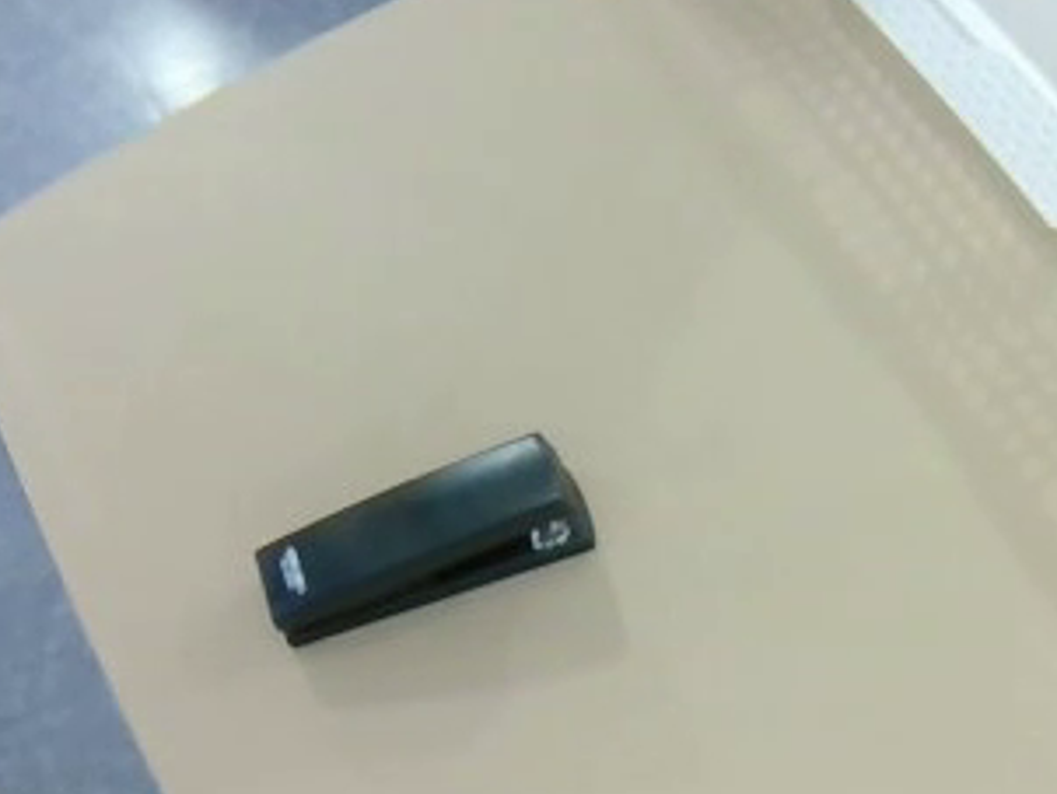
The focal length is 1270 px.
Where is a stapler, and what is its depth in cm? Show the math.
Pixel: (428, 543)
Edge pixels: (264, 590), (577, 486)
Size in pixels = sqrt((577 - 264)**2 + (590 - 486)**2) = 330 px
Real size ~ 11.5 cm
Distance from the camera = focal length * real size / size in pixels = 1270 * 11.5 / 330 = 44.3 cm
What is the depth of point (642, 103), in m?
0.532
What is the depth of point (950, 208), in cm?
51.0
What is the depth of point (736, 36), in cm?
54.1
